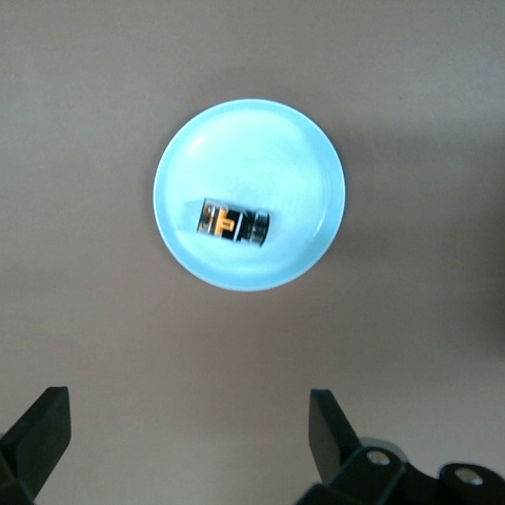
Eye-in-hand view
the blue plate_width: 18.5cm
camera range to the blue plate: 39.6cm
